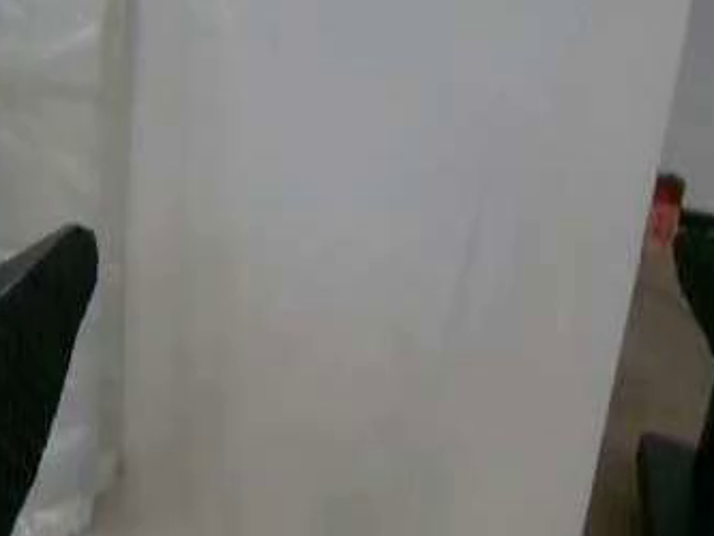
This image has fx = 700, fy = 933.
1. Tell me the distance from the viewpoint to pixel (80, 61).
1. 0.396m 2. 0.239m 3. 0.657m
1.
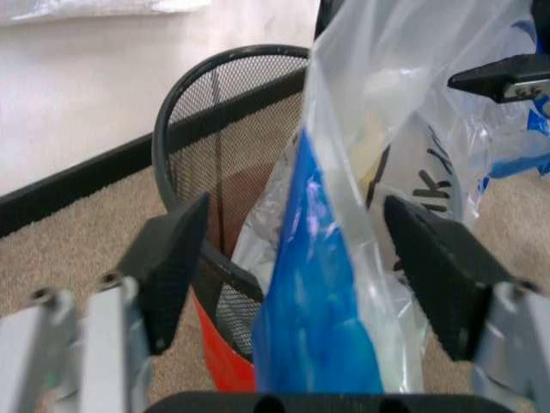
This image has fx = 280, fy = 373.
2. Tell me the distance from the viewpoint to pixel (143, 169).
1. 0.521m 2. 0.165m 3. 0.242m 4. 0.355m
1.
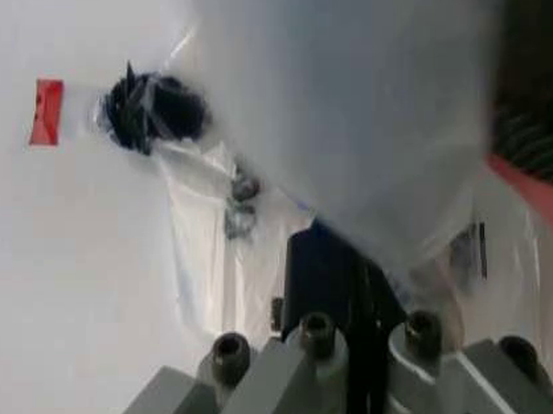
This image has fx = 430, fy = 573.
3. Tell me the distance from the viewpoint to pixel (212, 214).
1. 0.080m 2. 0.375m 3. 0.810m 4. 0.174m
2.
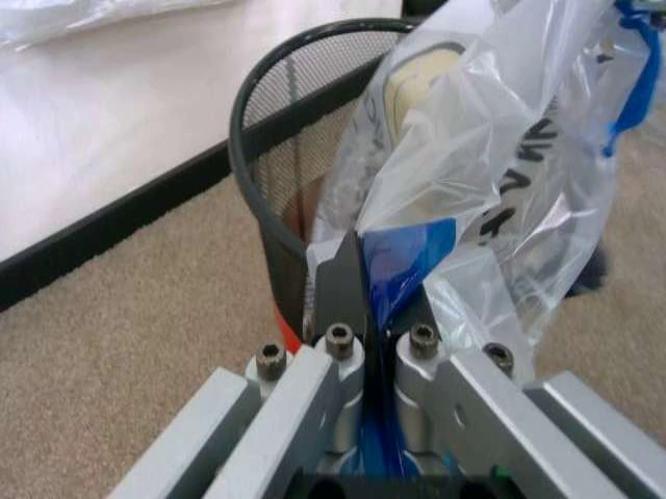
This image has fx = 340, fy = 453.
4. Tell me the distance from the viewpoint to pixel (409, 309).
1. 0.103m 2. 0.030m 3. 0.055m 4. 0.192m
1.
